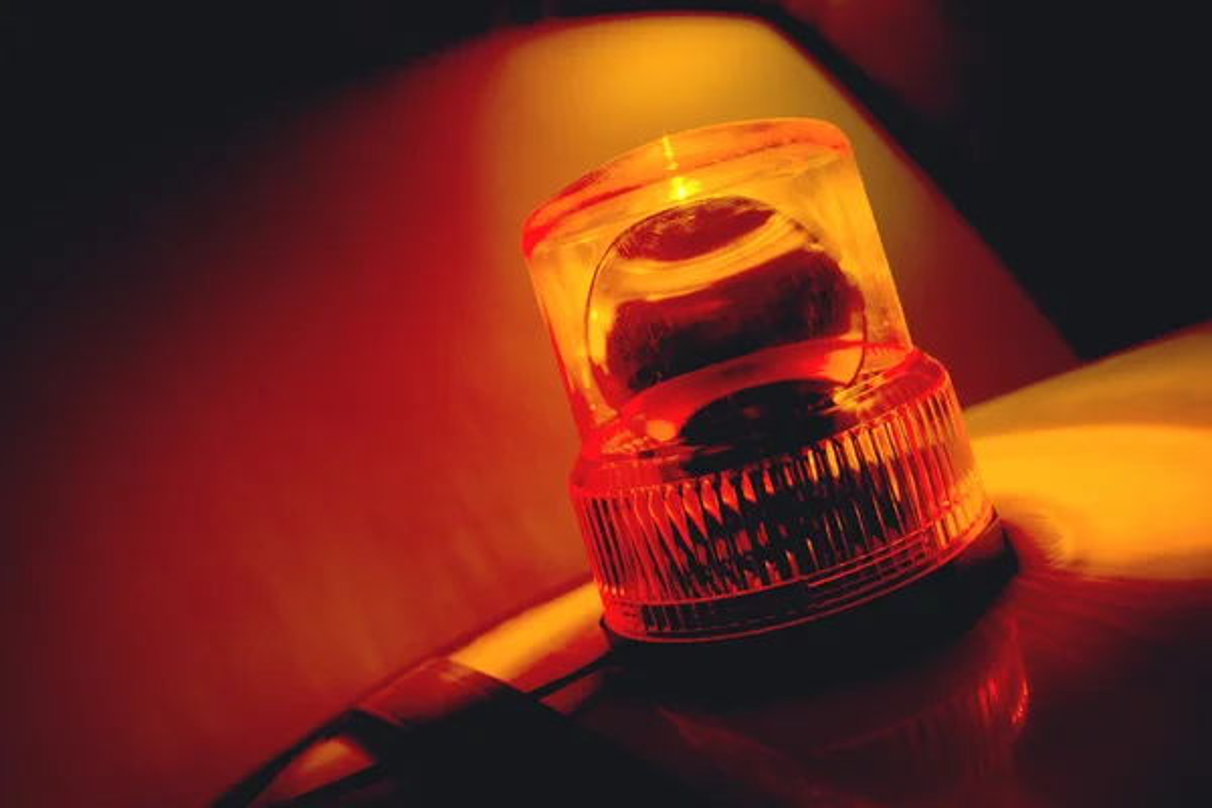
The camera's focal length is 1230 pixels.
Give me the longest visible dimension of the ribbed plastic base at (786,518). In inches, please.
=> I make the ribbed plastic base at (786,518) about 5.1 in.
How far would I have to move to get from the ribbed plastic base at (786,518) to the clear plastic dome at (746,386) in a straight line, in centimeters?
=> That's roughly 4.9 cm.
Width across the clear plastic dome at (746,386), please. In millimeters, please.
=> roughly 120 mm
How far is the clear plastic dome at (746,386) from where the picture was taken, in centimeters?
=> Looks like 42.0 cm.
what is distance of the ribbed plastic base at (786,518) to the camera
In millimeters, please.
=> Roughly 398 mm.
